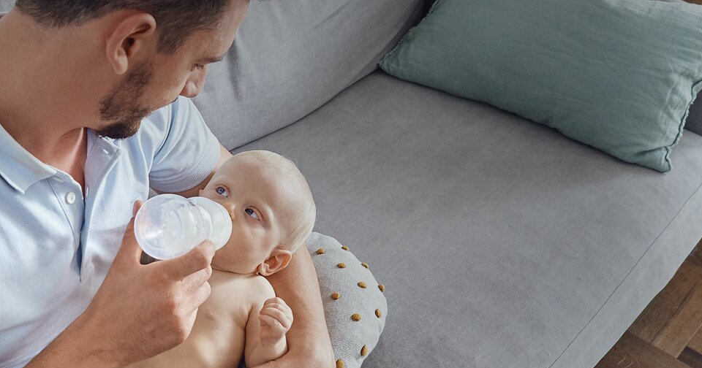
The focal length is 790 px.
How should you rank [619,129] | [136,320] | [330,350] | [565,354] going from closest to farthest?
[136,320], [330,350], [565,354], [619,129]

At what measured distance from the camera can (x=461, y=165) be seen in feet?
6.28

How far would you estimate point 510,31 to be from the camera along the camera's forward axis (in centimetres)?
202

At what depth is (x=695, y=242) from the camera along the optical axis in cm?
189

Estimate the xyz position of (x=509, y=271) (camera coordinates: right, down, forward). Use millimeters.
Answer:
(328, 181, 1626)

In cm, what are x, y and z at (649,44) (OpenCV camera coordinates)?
(72, -34, 190)

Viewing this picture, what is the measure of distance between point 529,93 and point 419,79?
31 centimetres

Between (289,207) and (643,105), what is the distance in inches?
41.0

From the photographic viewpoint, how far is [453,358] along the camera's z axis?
4.73 ft

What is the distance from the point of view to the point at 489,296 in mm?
1573

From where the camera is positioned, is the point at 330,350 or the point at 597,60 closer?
the point at 330,350

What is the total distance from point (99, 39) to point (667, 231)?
1370mm

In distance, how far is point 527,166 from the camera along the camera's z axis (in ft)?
6.31

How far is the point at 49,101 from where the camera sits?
96 cm

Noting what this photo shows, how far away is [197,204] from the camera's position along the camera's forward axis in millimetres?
1074

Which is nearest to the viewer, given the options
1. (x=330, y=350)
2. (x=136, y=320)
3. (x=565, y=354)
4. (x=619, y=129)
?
(x=136, y=320)

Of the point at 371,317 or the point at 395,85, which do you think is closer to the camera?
the point at 371,317

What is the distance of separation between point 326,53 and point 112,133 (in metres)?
1.05

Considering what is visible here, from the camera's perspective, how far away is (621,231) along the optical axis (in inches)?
68.6

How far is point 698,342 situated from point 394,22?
3.92 ft

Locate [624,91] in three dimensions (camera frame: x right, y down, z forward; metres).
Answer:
(0.66, -0.22, 1.89)

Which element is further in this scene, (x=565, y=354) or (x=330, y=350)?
(x=565, y=354)

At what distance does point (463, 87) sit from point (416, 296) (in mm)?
743
